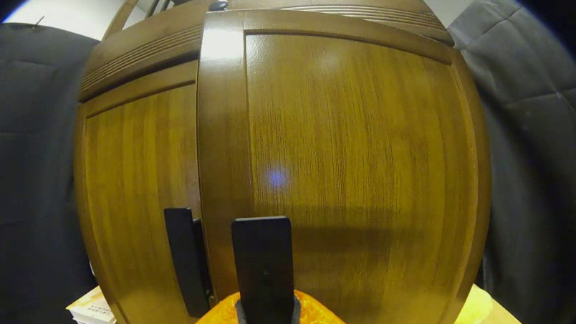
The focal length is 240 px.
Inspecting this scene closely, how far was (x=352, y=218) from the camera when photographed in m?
0.186

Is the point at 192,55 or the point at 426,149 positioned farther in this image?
the point at 192,55

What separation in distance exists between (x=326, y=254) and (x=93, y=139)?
13.55 inches

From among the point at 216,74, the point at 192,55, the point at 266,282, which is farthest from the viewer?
the point at 192,55

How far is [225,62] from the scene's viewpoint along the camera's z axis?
0.165 meters

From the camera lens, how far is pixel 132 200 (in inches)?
9.24

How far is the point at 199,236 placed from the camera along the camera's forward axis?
0.202 meters

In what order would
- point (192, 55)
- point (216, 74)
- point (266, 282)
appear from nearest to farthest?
point (266, 282) → point (216, 74) → point (192, 55)

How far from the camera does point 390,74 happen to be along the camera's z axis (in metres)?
0.177

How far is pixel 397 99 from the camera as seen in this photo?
0.178 metres

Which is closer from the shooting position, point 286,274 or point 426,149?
point 286,274

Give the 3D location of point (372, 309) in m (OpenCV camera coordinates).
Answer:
(0.095, 0.173, 0.188)

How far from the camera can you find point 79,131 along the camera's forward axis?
245 millimetres

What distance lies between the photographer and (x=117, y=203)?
0.777 feet

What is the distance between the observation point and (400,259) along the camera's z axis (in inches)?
7.37

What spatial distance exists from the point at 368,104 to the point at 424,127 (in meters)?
0.056

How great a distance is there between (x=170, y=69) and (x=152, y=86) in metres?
0.032

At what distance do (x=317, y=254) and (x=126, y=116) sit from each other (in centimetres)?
28.8

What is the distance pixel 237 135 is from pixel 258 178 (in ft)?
0.136

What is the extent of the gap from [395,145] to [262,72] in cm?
12.9

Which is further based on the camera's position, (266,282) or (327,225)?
(327,225)

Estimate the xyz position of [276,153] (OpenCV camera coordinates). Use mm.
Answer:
(-9, -7, 181)

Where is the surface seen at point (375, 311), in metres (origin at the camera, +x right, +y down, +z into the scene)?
(0.101, 0.178, 0.188)
